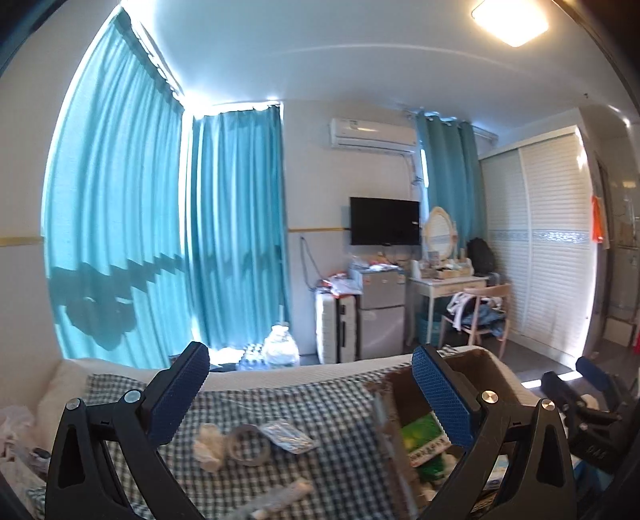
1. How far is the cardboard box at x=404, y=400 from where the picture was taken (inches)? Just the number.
15.7
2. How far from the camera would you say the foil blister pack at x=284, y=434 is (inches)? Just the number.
14.6
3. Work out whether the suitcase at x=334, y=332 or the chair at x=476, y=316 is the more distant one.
suitcase
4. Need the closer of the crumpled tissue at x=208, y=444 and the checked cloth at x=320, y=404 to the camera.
crumpled tissue
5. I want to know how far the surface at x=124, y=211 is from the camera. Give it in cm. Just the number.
101.4
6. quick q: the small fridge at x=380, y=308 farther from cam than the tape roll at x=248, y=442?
yes
